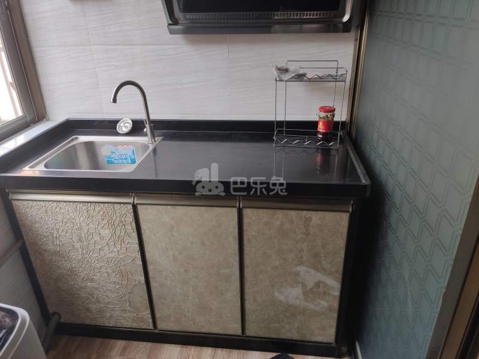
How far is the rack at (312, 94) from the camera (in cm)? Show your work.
Edge pixels: (310, 60), (310, 147)
Actual size ~ 35.0 cm
Size in the image = 147 - 60 = 87 px
Focal length ~ 360 px
Distance from the camera = focal length * actual size / size in the image = 360 * 35.0 / 87 = 144.8 cm
